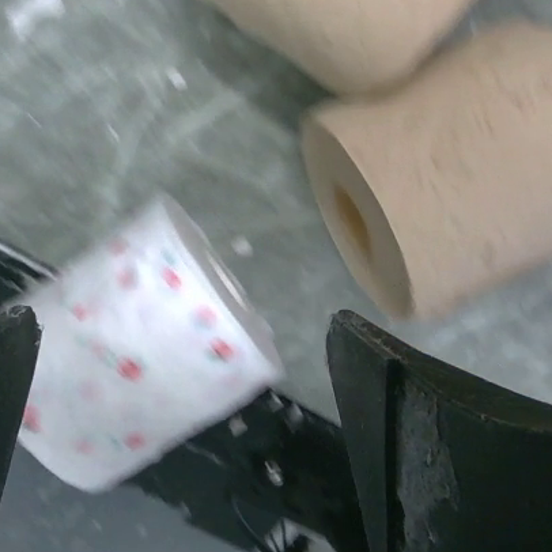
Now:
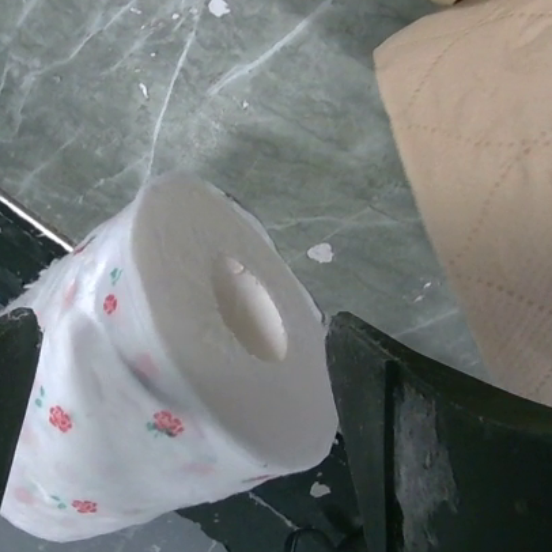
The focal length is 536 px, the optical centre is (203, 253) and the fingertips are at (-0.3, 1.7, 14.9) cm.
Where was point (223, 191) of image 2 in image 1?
[181, 205]
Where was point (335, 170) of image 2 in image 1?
[253, 191]
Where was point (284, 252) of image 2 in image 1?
[217, 249]
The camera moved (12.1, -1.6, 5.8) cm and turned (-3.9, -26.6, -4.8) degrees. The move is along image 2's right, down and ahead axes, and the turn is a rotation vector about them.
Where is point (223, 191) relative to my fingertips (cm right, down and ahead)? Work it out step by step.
In image 1: (181, 205)
Lens distortion: small
Corrected for the turn = (181, 205) rotated by (3.9, 26.6, 4.8) degrees = (452, 170)
Disparity in x = 452 - 223 = 229 px
Pixels from centre = 452 - 203 = 249 px
Depth = (focal length × move right - pixels from centre × move ahead) / disparity = (536 × 12.1 - 249 × 5.8) / 229 = (6485.6 - 1444.2) / 229 = 5041.4 / 229 = 22.0 cm
Right of the camera = (x - centre x) × depth / focal length = (223 - 203) × 22.0 / 536 = 0.8 cm
Down from the camera = (y - centre y) × depth / focal length = (191 - 253) × 22.0 / 536 = -2.5 cm
From the fingertips = (right, down, depth) - fingertips = (0.8, -2.5, 22.0) - (-0.3, 1.7, 14.9) = (1.1, -4.2, 7.1) cm
Is that point where the fingertips would close? no
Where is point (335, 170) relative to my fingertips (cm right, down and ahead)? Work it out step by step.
In image 1: (253, 191)
Lens distortion: small
Corrected for the turn = (253, 191) rotated by (3.9, 26.6, 4.8) degrees = (547, 156)
Disparity in x = 547 - 335 = 212 px
Pixels from centre = 547 - 203 = 344 px
Depth = (focal length × move right - pixels from centre × move ahead) / disparity = (536 × 12.1 - 344 × 5.8) / 212 = (6485.6 - 1995.2) / 212 = 4490.4 / 212 = 21.2 cm
Right of the camera = (x - centre x) × depth / focal length = (335 - 203) × 21.2 / 536 = 5.2 cm
Down from the camera = (y - centre y) × depth / focal length = (170 - 253) × 21.2 / 536 = -3.3 cm
From the fingertips = (right, down, depth) - fingertips = (5.2, -3.3, 21.2) - (-0.3, 1.7, 14.9) = (5.5, -5.0, 6.3) cm
Is that point where the fingertips would close? no
